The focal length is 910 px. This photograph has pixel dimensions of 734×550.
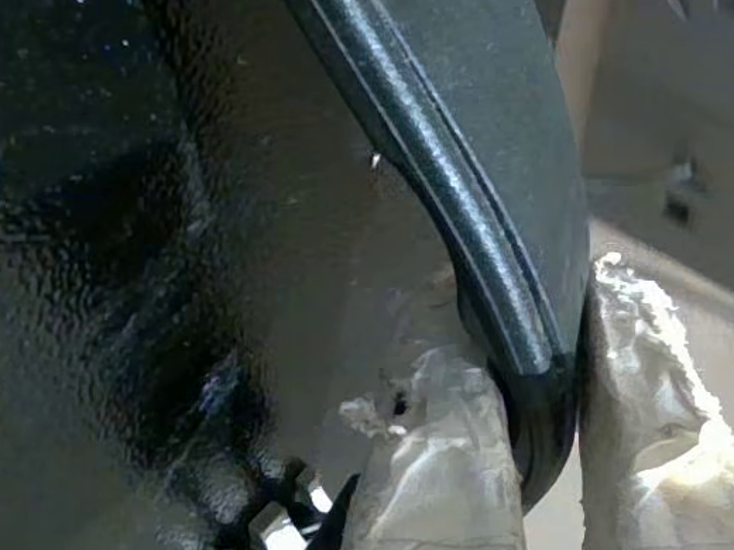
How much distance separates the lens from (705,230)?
1.078ft

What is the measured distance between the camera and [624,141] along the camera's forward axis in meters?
0.32

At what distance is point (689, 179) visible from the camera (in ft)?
1.03

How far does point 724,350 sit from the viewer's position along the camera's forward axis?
37.9 cm

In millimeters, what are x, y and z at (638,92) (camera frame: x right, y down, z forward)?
(90, -60, 298)

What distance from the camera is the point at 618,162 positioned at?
0.33 m

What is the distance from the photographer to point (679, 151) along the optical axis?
0.31m

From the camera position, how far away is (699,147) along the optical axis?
11.88 inches

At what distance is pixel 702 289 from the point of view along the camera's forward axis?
1.175 feet

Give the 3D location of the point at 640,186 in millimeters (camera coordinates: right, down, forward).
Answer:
(101, -32, 329)

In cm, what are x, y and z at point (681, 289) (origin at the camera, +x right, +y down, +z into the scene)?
(12.6, 0.6, 35.5)

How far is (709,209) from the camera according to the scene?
31.9cm
